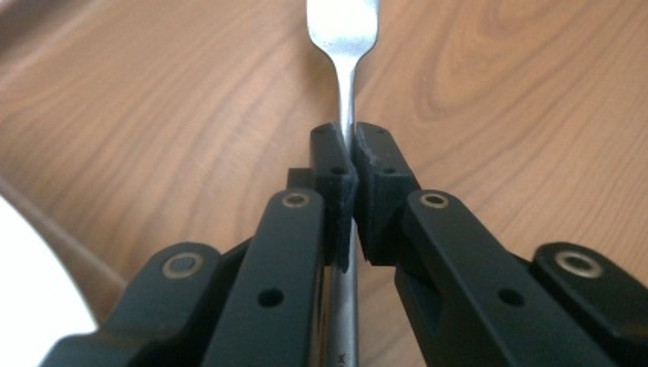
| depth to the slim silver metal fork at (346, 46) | 0.112 m. |
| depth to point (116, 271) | 0.110 m. |
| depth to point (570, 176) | 0.141 m. |
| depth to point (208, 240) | 0.115 m. |
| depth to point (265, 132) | 0.122 m. |
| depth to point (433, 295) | 0.073 m. |
